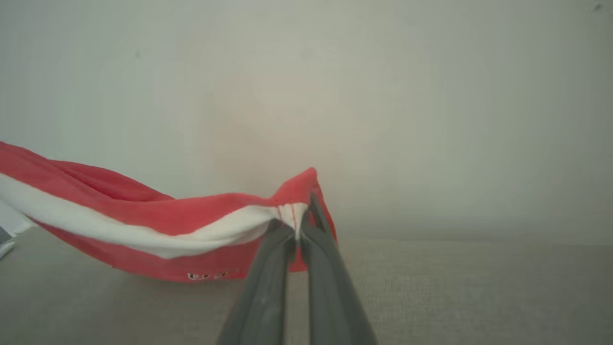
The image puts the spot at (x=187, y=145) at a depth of 0.45 m.
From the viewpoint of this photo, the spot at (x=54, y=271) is 0.33 m away.
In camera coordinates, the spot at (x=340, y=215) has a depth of 0.44 m.
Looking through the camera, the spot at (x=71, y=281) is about 0.31 m away.
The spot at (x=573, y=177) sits 0.30 m from the camera.
